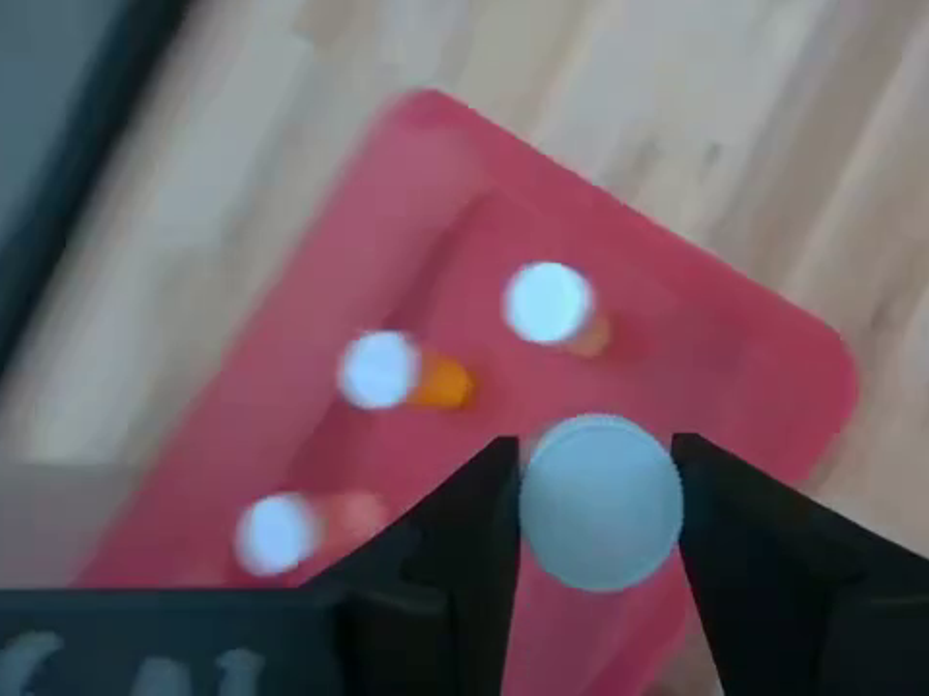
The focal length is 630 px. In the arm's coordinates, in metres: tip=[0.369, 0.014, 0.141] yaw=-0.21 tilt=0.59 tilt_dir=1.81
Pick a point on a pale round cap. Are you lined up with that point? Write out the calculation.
Pale round cap: pixel (600, 497)
Where the gripper would land: (593, 463)
Error right in the image ≈ 0.003 m
Error up in the image ≈ -0.005 m
Image right, in the arm's axes = (cos(yaw), sin(yaw)) = (cos(-0.21), sin(-0.21)) = (0.978, -0.208)
Image up, in the arm's axes = (-sin(yaw), cos(yaw)) = (0.208, 0.978)
Move = error right * image right + error up * image up = 0.003 * (0.978, -0.208) + (-0.005) * (0.208, 0.978) = (0.002, -0.006) m
New position = tip + move = (0.369, 0.014) + (0.002, -0.006) = (0.371, 0.008) m
Length of the move = sqrt(0.002^2 + (-0.006)^2) = 0.006 m
Lined up (within 0.02 m)? 0.006 < 0.02, so yes
